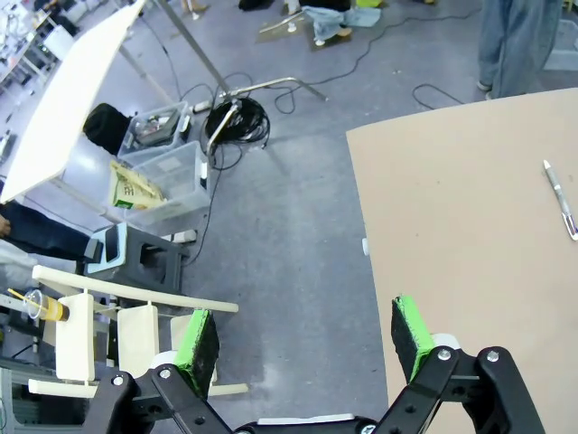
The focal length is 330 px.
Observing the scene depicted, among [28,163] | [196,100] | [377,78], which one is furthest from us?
[196,100]

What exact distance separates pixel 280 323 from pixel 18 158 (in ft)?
4.865

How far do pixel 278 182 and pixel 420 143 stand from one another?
46.47 inches

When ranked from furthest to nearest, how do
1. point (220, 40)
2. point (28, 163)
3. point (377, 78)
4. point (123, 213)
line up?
1. point (220, 40)
2. point (123, 213)
3. point (377, 78)
4. point (28, 163)

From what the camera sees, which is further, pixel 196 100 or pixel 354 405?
pixel 196 100

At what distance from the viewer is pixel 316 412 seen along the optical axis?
3.864 feet

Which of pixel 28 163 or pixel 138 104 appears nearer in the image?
pixel 28 163

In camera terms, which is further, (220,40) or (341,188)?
(220,40)

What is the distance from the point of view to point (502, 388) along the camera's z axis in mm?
72

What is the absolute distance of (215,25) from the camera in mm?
2610

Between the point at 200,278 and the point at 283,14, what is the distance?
214.0 centimetres

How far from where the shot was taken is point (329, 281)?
1.374 m

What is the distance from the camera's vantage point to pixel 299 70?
1951 mm

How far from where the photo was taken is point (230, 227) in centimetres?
165.5

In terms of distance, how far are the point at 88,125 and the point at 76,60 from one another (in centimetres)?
65.9

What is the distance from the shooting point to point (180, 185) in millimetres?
1900

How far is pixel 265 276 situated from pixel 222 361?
0.449 meters

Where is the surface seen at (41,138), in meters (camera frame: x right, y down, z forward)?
(-1.101, -0.367, 1.128)

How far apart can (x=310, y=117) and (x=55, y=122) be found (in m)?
1.312

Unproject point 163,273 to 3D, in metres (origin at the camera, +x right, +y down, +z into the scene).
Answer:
(-0.668, 0.277, 1.640)

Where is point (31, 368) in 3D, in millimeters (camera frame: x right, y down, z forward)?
(-1626, 927, 1447)

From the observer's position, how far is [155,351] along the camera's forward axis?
1.080 m

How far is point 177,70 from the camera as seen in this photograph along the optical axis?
100.00 inches
